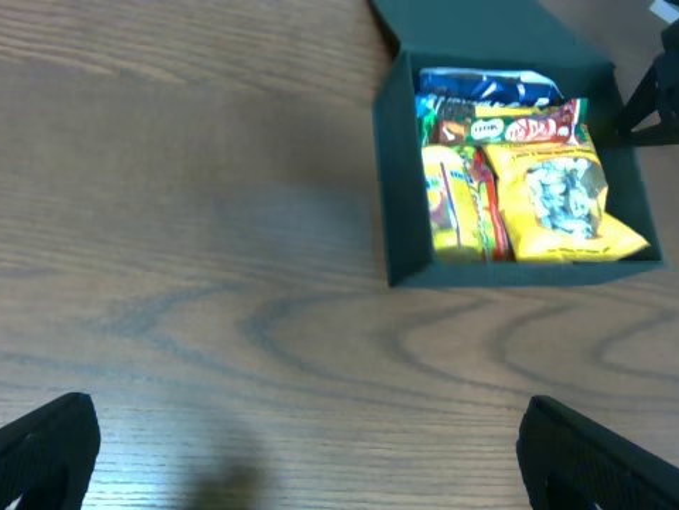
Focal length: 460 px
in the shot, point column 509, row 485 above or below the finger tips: below
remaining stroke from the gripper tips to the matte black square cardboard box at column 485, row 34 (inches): 15.8
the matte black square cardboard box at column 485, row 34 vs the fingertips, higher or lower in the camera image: higher
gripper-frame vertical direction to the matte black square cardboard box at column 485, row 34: up
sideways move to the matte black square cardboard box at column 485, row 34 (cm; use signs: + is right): 16.8
